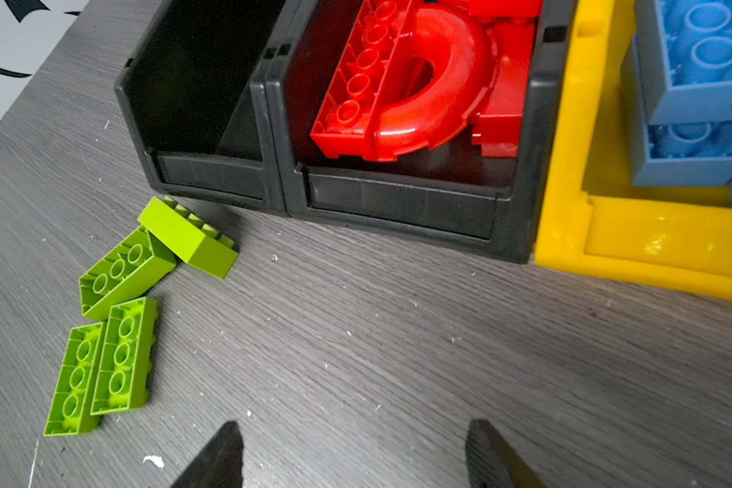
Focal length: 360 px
(1) The gripper should point straight at the arch at [443, 79]. How far must it move in each in-plane direction in centimeters? Round it.
Solution: right by 4 cm; up by 7 cm
(2) L/R offset to the yellow bin at [641, 244] from the tips in centimeters? Round it.
Solution: right by 10 cm
(3) Going 7 cm along the direction the fingers point: short of the arch at [443, 79] still? (Y/N)
Solution: Y
(4) Is the yellow bin at [641, 244] beyond where the jaws end up after a 10 cm advance along their pointing direction? (Y/N)
Solution: N
(5) In the wrist camera's image, what's the vertical gap between the yellow bin at [641, 244] and the gripper's pointing direction in centimeters? Round it.
Solution: up by 3 cm
